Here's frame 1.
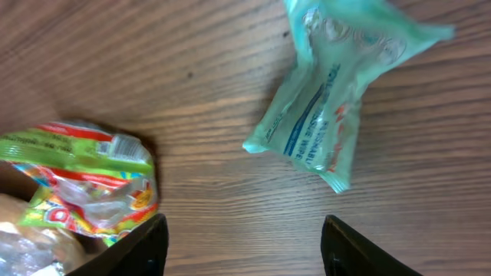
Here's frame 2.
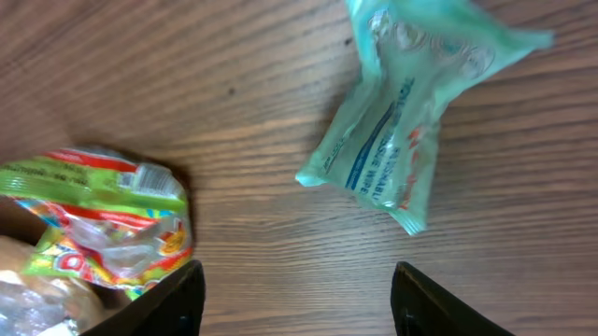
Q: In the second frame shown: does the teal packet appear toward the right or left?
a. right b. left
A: a. right
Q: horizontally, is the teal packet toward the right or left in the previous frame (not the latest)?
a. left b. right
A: b. right
